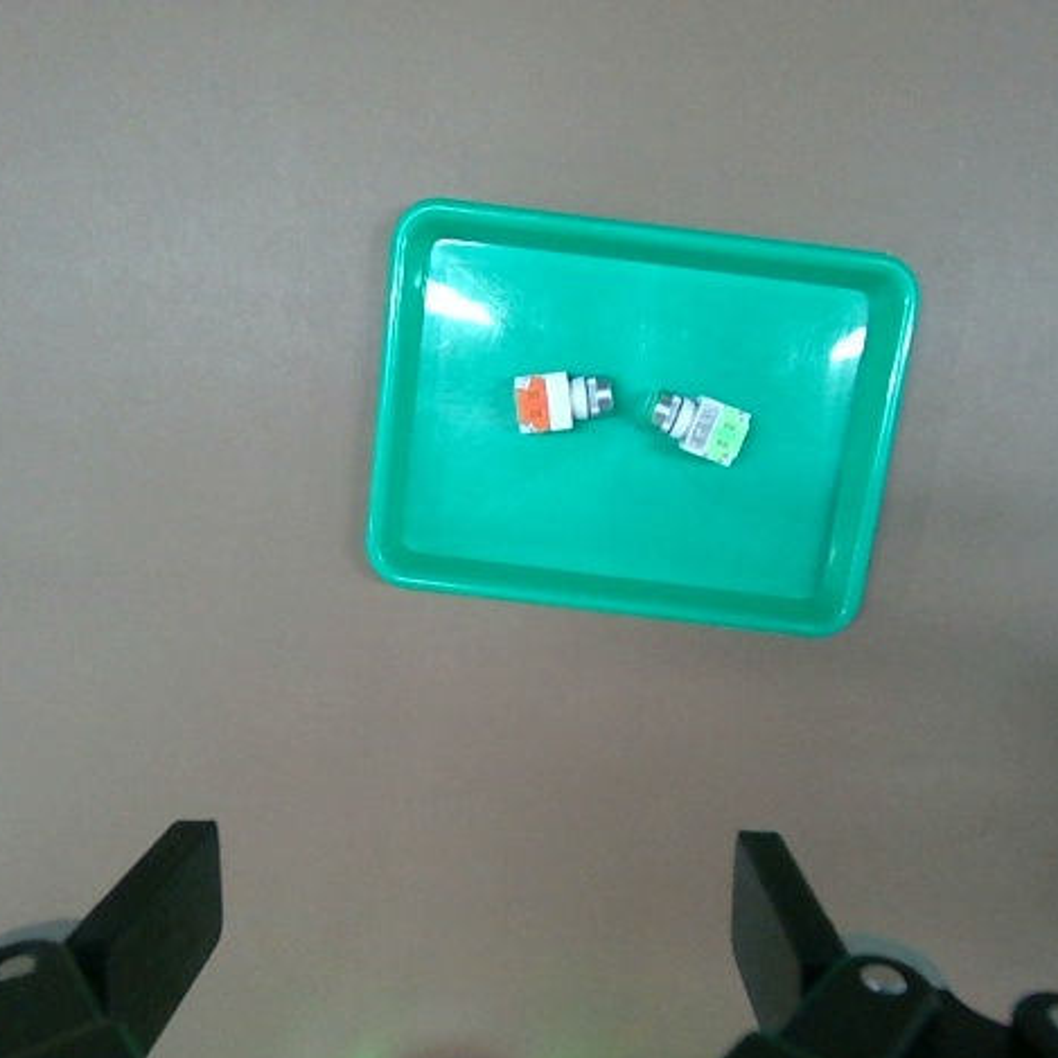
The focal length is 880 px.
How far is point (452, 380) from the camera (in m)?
0.594
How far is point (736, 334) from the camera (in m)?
0.584
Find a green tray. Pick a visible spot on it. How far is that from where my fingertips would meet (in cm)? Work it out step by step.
Where the fingertips would meet: pixel (477, 881), depth ~ 16.4 cm
Green tray: pixel (594, 517), depth ~ 61.1 cm
Ahead = object depth - fingertip depth = 61.1 - 16.4 = 44.7 cm
Right of the fingertips ~ 5.3 cm
Down from the fingertips ~ -8.5 cm
Straight-line distance = sqrt(ahead**2 + right**2 + down**2) = sqrt(44.7**2 + 5.3**2 + (-8.5)**2) = 45.8 cm
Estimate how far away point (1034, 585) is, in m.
0.616
